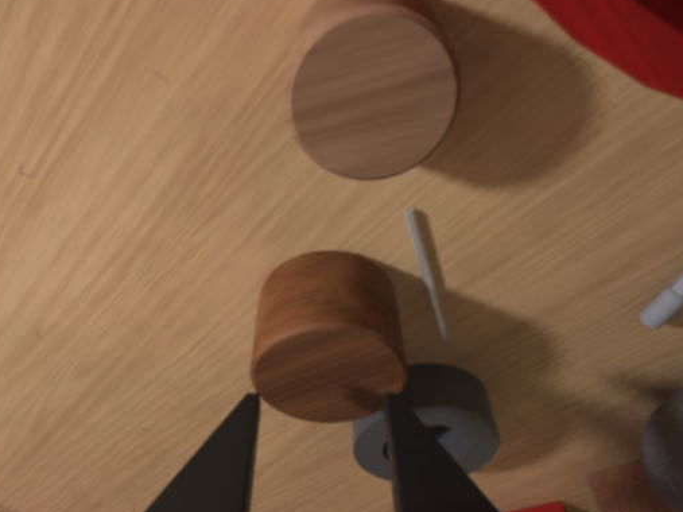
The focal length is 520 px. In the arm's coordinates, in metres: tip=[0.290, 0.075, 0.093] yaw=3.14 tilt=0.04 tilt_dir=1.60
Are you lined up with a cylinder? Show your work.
Cylinder: at (328, 338)
Spot straight below the gripper: (322, 361)
Gap right in the picture ≈ 0.001 m
Gap up in the picture ≈ 0.008 m
Picture right, in the arm's axes = (cos(yaw), sin(yaw)) = (cos(3.14), sin(3.14)) = (-1.000, 0.002)
Picture up, in the arm's axes = (-sin(yaw), cos(yaw)) = (-0.002, -1.000)
Move = gap right · picture right + gap up · picture up = 0.001 · (-1.000, 0.002) + 0.008 · (-0.002, -1.000) = (-0.001, -0.008) m
Target = tip + move = (0.290, 0.075) + (-0.001, -0.008) = (0.289, 0.067) m
Length of the move = √((-0.001)² + (-0.008)²) = 0.008 m
Lined up (within 0.02 m)? 0.008 < 0.02, so yes
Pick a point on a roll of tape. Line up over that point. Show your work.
Roll of tape: at (441, 406)
Spot straight below the gripper: (322, 361)
Gap right in the picture ≈ 0.040 m
Gap up in the picture ≈ -0.039 m
Picture right, in the arm's axes = (cos(yaw), sin(yaw)) = (cos(3.14), sin(3.14)) = (-1.000, 0.002)
Picture up, in the arm's axes = (-sin(yaw), cos(yaw)) = (-0.002, -1.000)
Move = gap right · picture right + gap up · picture up = 0.040 · (-1.000, 0.002) + (-0.039) · (-0.002, -1.000) = (-0.040, 0.039) m
Target = tip + move = (0.290, 0.075) + (-0.040, 0.039) = (0.250, 0.114) m
Length of the move = √((-0.040)² + 0.039²) = 0.056 m
Lined up already (within 0.02 m)? 0.056 ≥ 0.02, so no
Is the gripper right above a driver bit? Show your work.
Driver bit: at (426, 272)
Spot straight below the gripper: (322, 361)
Gap right in the picture ≈ 0.031 m
Gap up in the picture ≈ 0.006 m
Picture right, in the arm's axes = (cos(yaw), sin(yaw)) = (cos(3.14), sin(3.14)) = (-1.000, 0.002)
Picture up, in the arm's axes = (-sin(yaw), cos(yaw)) = (-0.002, -1.000)
Move = gap right · picture right + gap up · picture up = 0.031 · (-1.000, 0.002) + 0.006 · (-0.002, -1.000) = (-0.031, -0.006) m
Target = tip + move = (0.290, 0.075) + (-0.031, -0.006) = (0.259, 0.069) m
Length of the move = √((-0.031)² + (-0.006)²) = 0.032 m
Lined up (within 0.02 m)? 0.032 ≥ 0.02, so no
